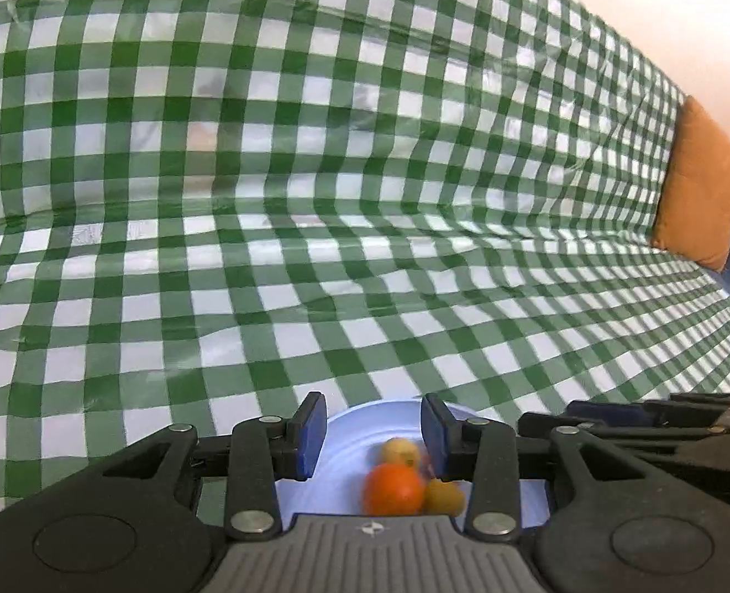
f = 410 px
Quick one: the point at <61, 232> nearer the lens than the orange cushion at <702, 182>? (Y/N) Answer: Y
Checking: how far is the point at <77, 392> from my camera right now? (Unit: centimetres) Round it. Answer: 22
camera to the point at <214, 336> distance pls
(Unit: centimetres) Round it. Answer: 30
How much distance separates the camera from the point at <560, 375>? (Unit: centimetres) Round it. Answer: 38
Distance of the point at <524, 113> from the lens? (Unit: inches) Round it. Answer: 22
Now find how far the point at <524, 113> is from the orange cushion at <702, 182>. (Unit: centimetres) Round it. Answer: 71
